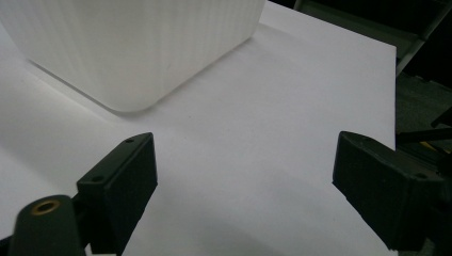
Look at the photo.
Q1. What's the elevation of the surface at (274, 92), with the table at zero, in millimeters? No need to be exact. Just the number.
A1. 0

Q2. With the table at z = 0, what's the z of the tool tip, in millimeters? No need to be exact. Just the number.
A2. 46

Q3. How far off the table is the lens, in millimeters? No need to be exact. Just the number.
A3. 128

